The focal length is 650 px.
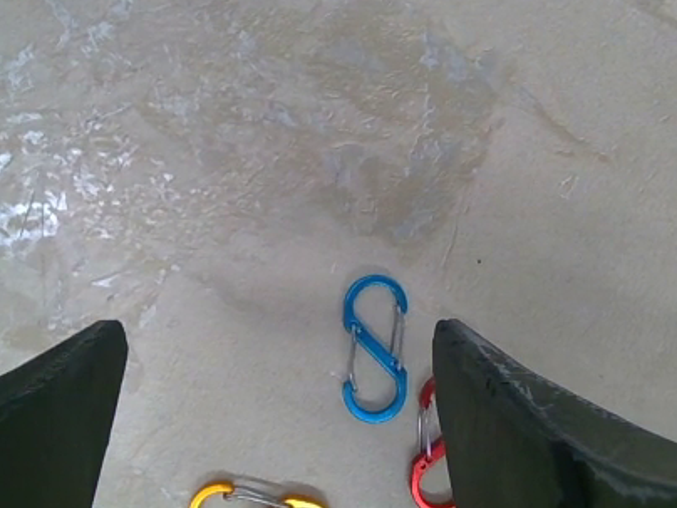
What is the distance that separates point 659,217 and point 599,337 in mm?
51

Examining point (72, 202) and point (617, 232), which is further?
point (617, 232)

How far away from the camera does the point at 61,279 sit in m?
0.22

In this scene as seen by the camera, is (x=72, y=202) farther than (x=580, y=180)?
No

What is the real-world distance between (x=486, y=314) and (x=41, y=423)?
0.17 metres

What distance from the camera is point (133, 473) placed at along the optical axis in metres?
0.23

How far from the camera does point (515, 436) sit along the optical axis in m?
0.09

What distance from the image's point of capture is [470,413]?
0.12m

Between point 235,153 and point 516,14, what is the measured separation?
0.377 feet

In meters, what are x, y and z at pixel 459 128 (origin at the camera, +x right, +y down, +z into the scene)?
(0.044, -0.046, 0.236)

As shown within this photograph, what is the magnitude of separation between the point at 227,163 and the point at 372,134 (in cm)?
5.3

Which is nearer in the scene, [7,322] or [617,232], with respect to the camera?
[7,322]

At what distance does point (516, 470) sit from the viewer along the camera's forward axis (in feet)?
0.30

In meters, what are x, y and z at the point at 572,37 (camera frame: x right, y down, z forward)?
(0.086, -0.080, 0.240)

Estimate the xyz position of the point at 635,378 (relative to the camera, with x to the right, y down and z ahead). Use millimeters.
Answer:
(111, 46, 248)

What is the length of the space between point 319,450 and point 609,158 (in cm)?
15.0

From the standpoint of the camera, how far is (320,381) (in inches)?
9.22

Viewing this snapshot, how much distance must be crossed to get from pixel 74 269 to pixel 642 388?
0.21m

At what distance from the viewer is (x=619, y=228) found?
0.24 m

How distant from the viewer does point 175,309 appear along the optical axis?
0.23m

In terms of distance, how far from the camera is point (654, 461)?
0.07 meters
